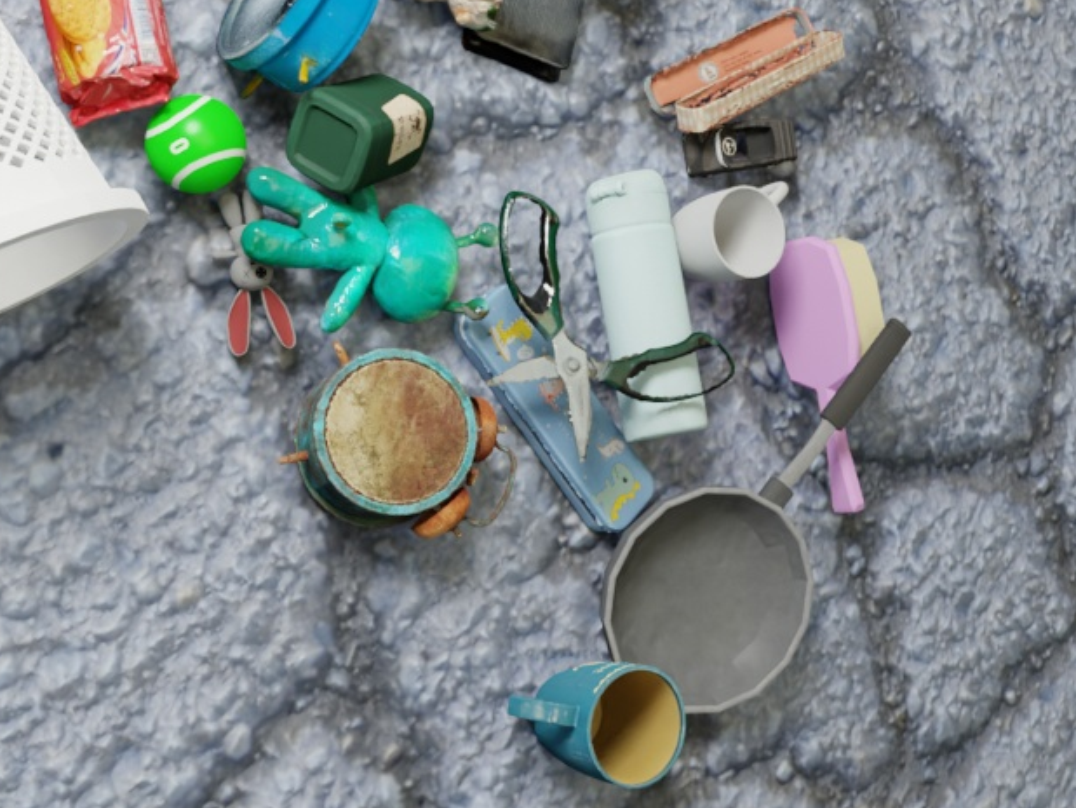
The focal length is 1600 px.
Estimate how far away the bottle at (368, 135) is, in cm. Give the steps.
Edges: (287, 135), (429, 135)
Physical size ≈ 10.0 cm
Size in the image = 429 − 287 = 142 px
Distance = focal length × physical size / size in the image = 1600 × 10.0 / 142 = 112.7 cm
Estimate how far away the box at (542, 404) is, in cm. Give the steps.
Edges: (482, 302), (637, 516)
Physical size ≈ 20.0 cm
Size in the image = √((637 − 482)² + (516 − 302)²) = 264 px
Distance = focal length × physical size / size in the image = 1600 × 20.0 / 264 = 121.2 cm
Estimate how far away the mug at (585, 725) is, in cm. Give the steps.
Edges: (508, 714), (685, 714)
Physical size ≈ 12.7 cm
Size in the image = 685 − 508 = 177 px
Distance = focal length × physical size / size in the image = 1600 × 12.7 / 177 = 114.8 cm
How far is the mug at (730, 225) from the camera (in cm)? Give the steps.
Edges: (674, 231), (785, 231)
Physical size ≈ 8.8 cm
Size in the image = 785 − 674 = 111 px
Distance = focal length × physical size / size in the image = 1600 × 8.8 / 111 = 126.8 cm
